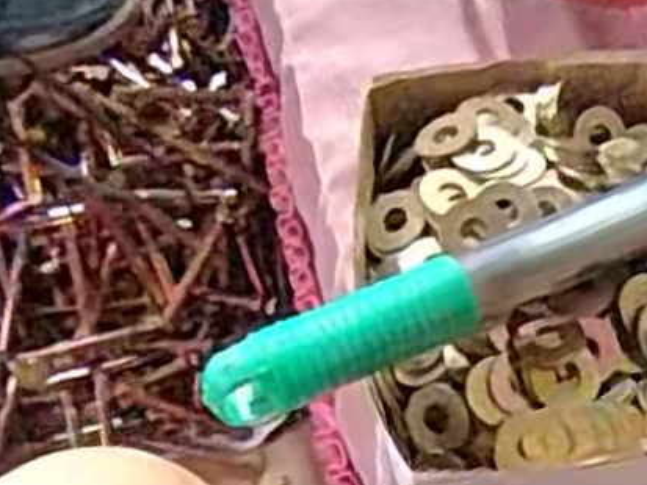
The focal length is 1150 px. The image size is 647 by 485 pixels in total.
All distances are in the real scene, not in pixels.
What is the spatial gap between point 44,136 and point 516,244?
629mm

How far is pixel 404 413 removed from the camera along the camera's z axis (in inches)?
16.05

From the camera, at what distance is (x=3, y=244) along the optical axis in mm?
936

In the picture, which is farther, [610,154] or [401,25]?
[401,25]

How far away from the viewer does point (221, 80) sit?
0.968 metres

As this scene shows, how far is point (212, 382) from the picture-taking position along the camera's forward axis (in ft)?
1.145

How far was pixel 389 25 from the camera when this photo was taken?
1.854ft

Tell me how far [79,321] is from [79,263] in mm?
52

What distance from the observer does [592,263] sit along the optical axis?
38.4 centimetres

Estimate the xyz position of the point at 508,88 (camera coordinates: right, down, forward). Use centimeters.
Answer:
(7.4, -6.2, 46.0)

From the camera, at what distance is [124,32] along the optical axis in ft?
3.098

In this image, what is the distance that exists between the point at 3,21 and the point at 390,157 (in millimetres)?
577

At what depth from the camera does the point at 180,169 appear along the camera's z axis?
0.948 meters

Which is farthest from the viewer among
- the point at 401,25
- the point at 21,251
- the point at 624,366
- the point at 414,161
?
the point at 21,251

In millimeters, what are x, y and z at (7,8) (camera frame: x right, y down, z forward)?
(-238, -179, 948)

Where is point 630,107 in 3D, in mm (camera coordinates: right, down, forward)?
(127, -57, 467)

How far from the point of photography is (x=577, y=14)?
22.30 inches

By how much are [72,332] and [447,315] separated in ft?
2.125

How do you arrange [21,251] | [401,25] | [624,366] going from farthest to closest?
1. [21,251]
2. [401,25]
3. [624,366]

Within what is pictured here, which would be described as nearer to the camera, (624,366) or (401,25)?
(624,366)

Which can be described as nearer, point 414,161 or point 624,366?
point 624,366

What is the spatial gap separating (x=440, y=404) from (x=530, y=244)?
0.219ft

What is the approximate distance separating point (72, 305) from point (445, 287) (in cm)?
63.8
